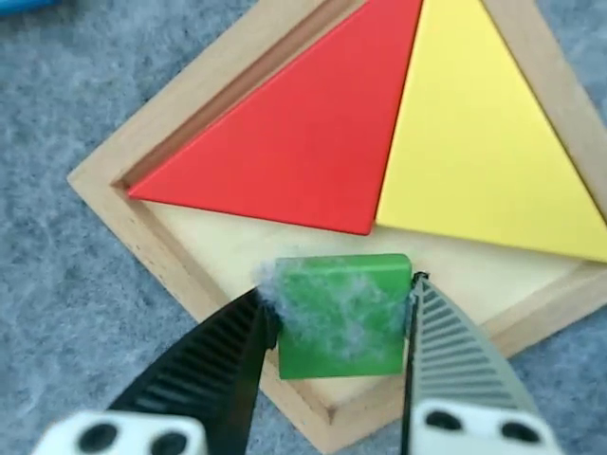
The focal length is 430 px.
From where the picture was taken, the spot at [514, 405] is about 3.1 in away.
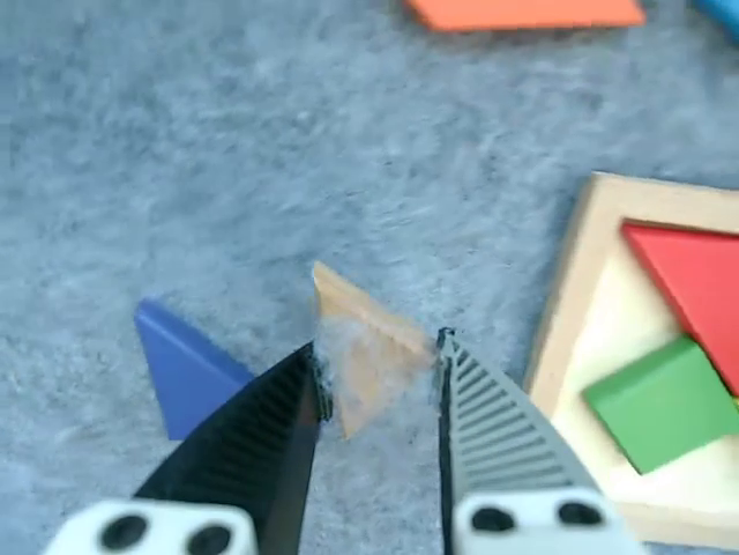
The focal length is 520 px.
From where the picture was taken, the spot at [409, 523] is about 7.3 in away.
